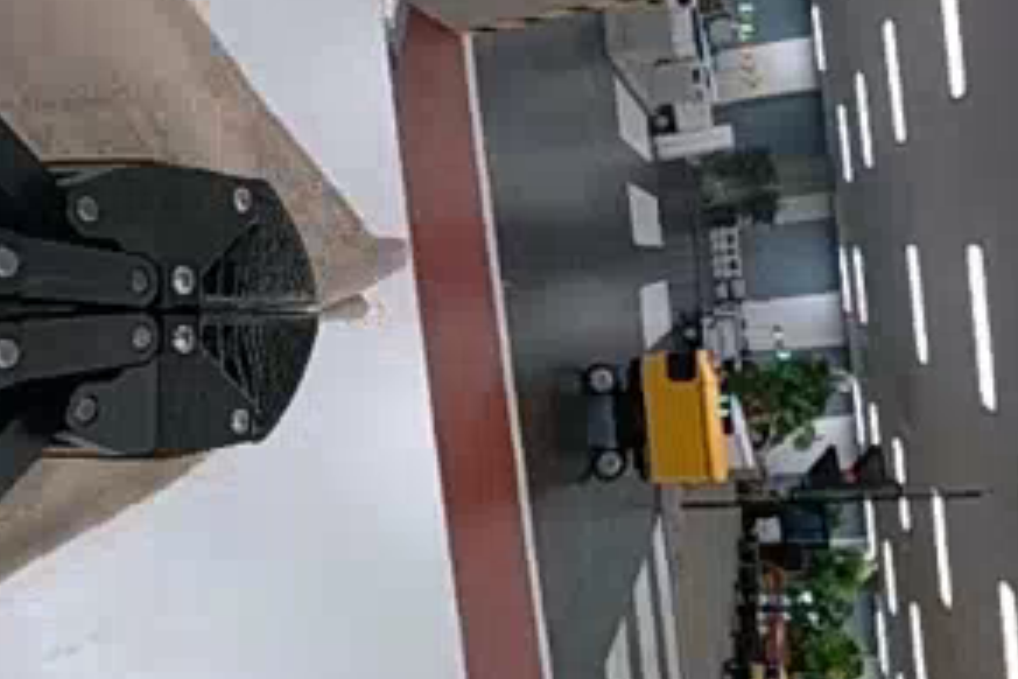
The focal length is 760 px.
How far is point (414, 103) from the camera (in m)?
2.769
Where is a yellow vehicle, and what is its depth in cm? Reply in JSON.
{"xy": [655, 411], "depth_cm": 421.5}
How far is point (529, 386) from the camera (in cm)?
367.1
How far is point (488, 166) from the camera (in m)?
3.476
